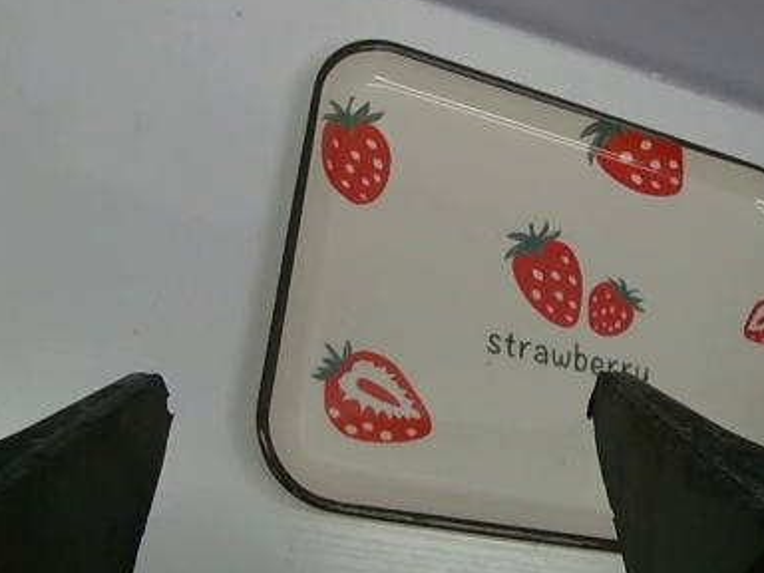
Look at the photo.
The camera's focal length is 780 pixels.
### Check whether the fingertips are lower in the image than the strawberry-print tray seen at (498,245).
Yes

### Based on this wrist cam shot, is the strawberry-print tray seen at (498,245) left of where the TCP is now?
No

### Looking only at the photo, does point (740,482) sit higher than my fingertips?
No

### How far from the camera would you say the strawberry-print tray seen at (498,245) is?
Roughly 454 millimetres

